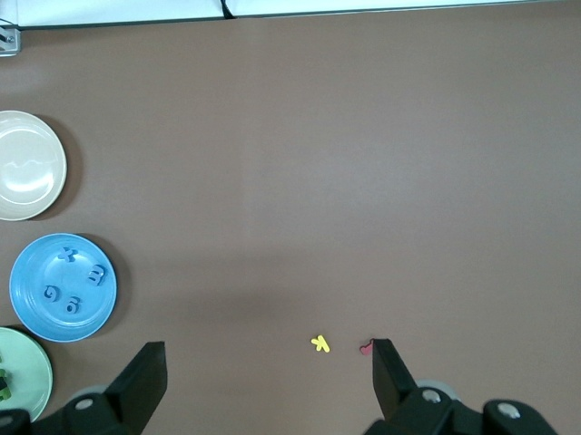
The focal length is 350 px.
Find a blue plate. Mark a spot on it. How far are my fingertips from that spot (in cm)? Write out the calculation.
Where the fingertips would meet: pixel (269, 346), depth ~ 16.4 cm
Blue plate: pixel (64, 283), depth ~ 64.7 cm
Ahead = object depth - fingertip depth = 64.7 - 16.4 = 48.3 cm
Right of the fingertips ~ -41.4 cm
Down from the fingertips ~ 6.0 cm
Distance = sqrt(ahead**2 + right**2 + down**2) = sqrt(48.3**2 + (-41.4)**2 + 6.0**2) = 63.9 cm
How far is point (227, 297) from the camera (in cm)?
63.9
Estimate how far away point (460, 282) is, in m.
0.618
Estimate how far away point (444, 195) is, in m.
0.616
